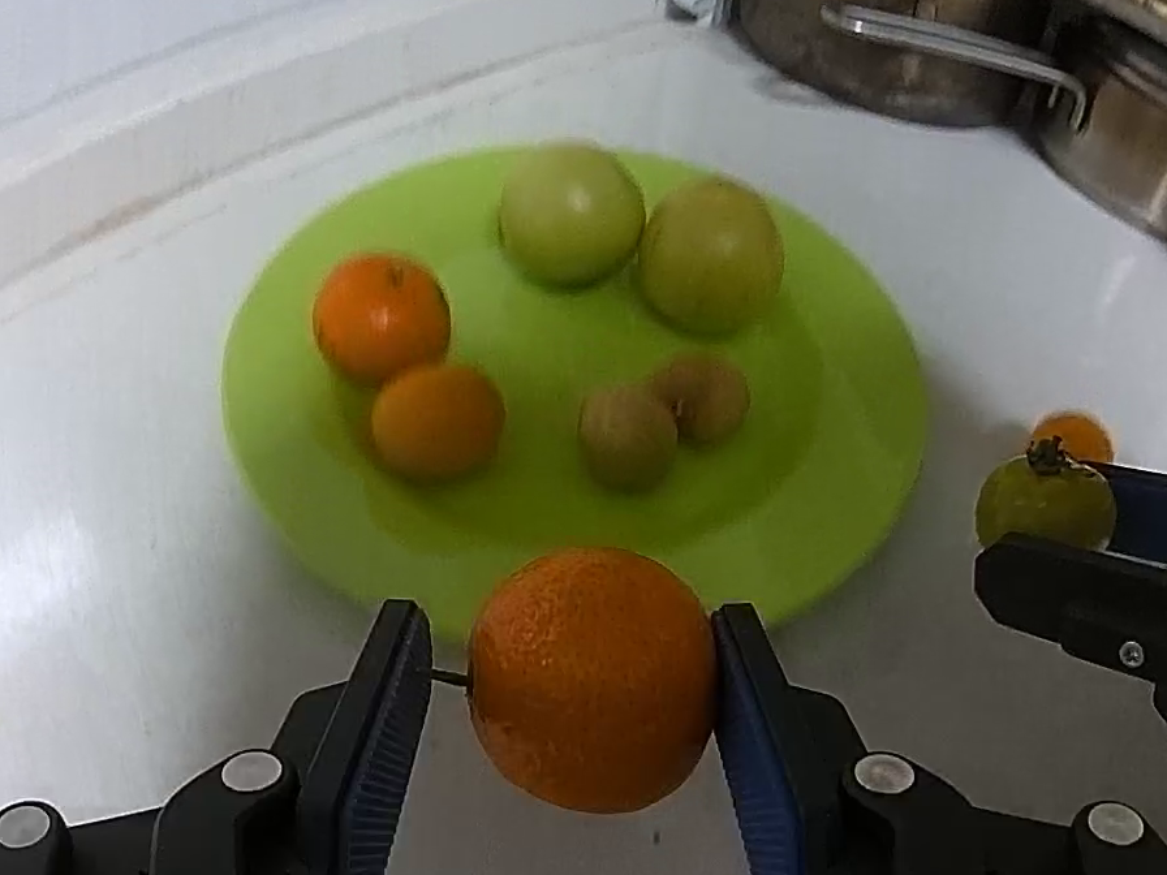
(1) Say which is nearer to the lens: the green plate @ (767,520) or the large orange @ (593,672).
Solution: The large orange is the nearer one.
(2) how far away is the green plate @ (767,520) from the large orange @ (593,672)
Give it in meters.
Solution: Around 0.12 meters.
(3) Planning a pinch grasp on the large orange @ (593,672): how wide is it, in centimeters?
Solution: It's about 3 centimeters across.
